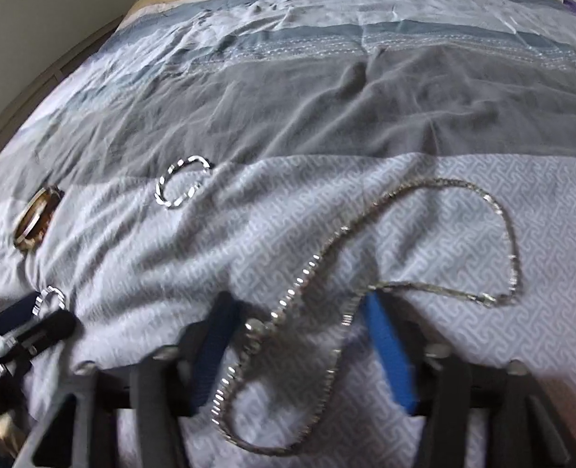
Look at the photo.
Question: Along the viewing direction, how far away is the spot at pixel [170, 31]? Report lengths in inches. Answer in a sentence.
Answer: The z-distance from the camera to the spot at pixel [170, 31] is 20.0 inches.

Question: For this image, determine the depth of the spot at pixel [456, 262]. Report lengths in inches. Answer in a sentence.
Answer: The spot at pixel [456, 262] has a depth from the camera of 4.0 inches.

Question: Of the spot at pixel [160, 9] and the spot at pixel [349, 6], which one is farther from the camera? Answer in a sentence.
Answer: Of the spot at pixel [349, 6] and the spot at pixel [160, 9], the one sitting further away is the spot at pixel [160, 9].

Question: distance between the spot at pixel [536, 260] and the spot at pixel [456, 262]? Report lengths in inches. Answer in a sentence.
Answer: The segment joining the spot at pixel [536, 260] and the spot at pixel [456, 262] has a length of 1.6 inches.

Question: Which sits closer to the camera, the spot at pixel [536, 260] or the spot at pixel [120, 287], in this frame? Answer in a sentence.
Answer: Out of the spot at pixel [536, 260] and the spot at pixel [120, 287], closest to the camera is the spot at pixel [536, 260].

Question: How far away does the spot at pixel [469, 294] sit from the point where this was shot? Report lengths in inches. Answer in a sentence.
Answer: The spot at pixel [469, 294] lies at roughly 3.7 inches from the camera.

